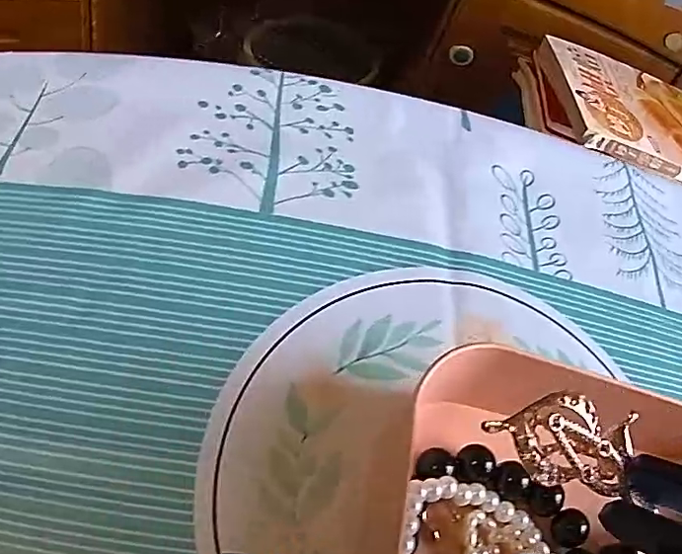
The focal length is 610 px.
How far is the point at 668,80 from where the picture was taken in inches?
30.78

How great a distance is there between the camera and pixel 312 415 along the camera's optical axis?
217mm

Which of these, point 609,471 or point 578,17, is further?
point 578,17

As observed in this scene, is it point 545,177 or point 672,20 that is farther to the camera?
point 672,20

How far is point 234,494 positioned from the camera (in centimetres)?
19.4

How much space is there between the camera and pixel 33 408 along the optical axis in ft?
0.638

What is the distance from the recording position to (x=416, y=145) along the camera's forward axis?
0.312 metres

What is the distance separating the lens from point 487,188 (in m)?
0.307

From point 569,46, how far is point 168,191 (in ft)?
1.801

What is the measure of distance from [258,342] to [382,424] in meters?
0.056

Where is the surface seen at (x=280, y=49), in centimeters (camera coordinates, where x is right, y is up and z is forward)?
(-10.8, 41.1, 103.4)

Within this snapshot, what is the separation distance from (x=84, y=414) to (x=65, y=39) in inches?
33.47

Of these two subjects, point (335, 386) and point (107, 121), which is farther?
point (107, 121)

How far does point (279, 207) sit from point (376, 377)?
8.9 cm

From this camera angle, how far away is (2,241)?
0.229 meters

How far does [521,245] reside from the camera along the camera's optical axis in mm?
290

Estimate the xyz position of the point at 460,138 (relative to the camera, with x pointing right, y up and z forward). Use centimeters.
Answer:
(6.3, 7.7, 32.4)

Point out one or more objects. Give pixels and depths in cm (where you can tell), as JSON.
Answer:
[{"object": "snack box", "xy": [652, 118], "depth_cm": 59.6}, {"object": "white leaf-print plate", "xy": [277, 420], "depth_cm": 21.3}, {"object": "gold ornate hairpin", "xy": [569, 435]}, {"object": "pink tray", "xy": [391, 538], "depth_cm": 16.3}]
